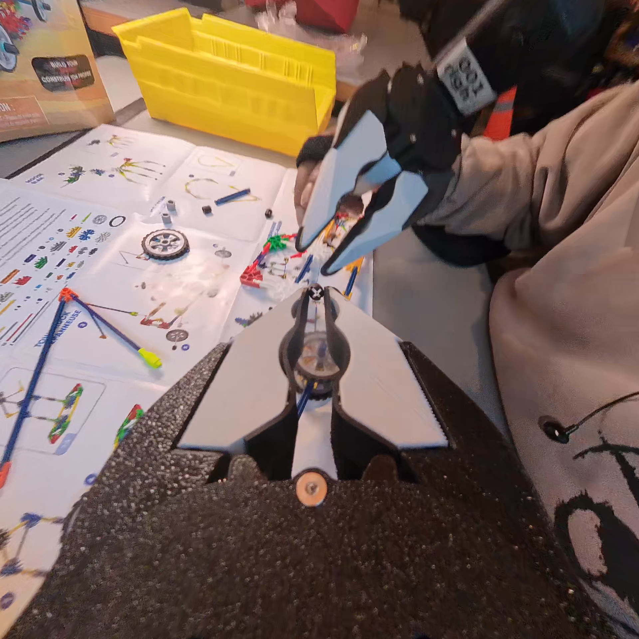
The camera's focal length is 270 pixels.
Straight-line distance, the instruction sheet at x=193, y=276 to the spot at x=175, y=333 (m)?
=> 0.07 meters
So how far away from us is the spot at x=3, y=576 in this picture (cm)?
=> 15 centimeters
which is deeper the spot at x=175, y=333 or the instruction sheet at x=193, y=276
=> the instruction sheet at x=193, y=276
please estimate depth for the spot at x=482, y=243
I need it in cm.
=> 39 centimeters
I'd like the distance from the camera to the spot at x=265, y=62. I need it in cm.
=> 51 centimeters
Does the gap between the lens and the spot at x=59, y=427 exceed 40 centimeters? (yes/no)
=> no
